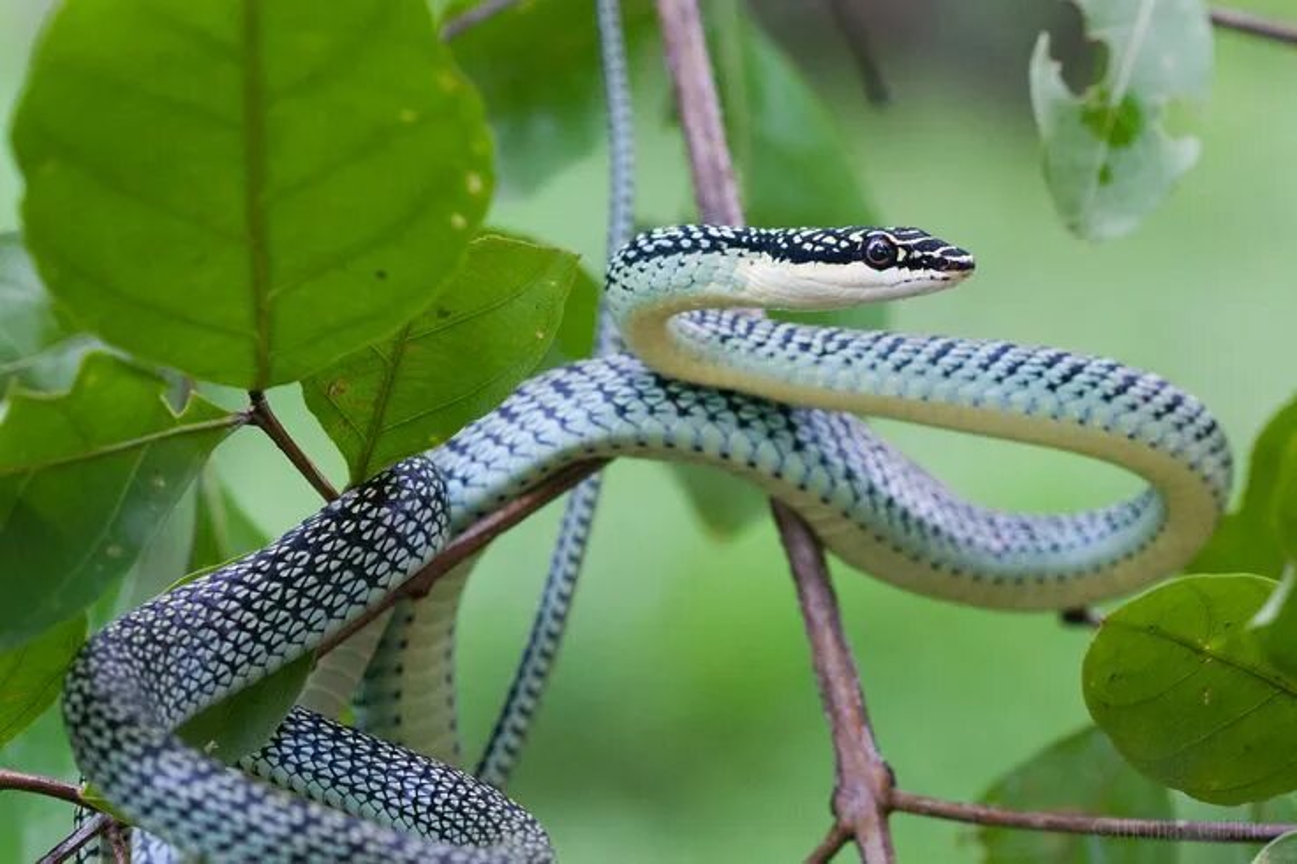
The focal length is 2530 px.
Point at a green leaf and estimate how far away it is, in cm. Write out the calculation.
Pixel: (444, 357)
Edge pixels: (339, 445), (571, 254)
Apparent size = sqrt((571 - 339)^2 + (445 - 254)^2) = 301 px
Physical size: about 4.3 cm
Distance = focal length * physical size / apparent size = 2530 * 4.3 / 301 = 36.1 cm
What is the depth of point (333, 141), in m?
0.321
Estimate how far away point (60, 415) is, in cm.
33.9
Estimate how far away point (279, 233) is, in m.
0.326
